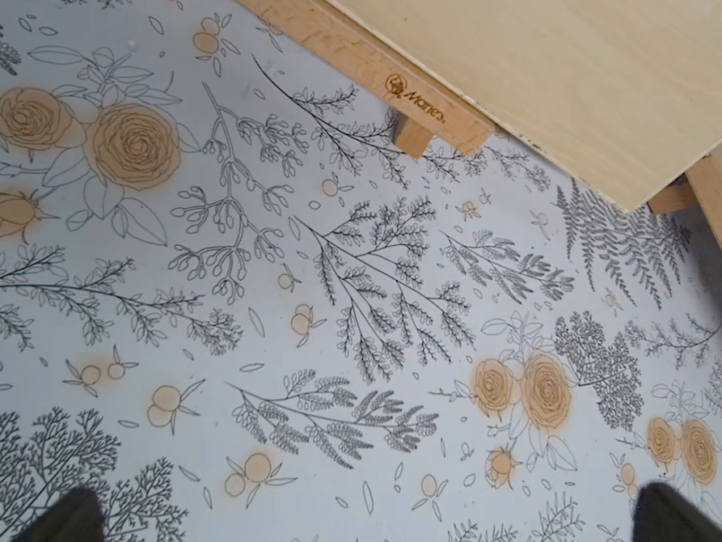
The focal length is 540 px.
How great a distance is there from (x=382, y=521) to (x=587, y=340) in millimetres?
180

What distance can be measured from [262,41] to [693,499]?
0.388m

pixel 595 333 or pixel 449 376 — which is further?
pixel 595 333

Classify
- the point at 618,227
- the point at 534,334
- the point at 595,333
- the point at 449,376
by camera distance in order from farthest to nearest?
the point at 618,227
the point at 595,333
the point at 534,334
the point at 449,376

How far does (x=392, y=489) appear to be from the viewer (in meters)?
0.274

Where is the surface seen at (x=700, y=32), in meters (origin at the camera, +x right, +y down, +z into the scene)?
(0.163, -0.107, 0.249)

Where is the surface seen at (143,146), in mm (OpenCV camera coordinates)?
(-98, -53, 242)

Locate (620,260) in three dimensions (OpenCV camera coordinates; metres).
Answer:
(0.190, -0.009, 0.400)

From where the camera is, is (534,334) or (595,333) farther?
(595,333)

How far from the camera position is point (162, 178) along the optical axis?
0.804 feet

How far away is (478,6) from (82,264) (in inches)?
8.00

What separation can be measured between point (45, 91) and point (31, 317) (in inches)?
3.53

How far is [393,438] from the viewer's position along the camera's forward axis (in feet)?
0.917

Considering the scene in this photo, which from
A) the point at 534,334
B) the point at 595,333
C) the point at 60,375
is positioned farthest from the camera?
the point at 595,333

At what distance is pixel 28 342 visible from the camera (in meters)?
0.210

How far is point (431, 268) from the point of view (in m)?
0.311

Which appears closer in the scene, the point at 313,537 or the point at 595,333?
the point at 313,537

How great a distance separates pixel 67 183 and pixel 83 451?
99 mm

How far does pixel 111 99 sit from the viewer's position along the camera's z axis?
0.785ft

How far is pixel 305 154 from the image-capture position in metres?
0.284

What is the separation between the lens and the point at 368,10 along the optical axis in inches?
9.63

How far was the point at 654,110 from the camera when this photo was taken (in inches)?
10.98

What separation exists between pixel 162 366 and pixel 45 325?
0.153ft
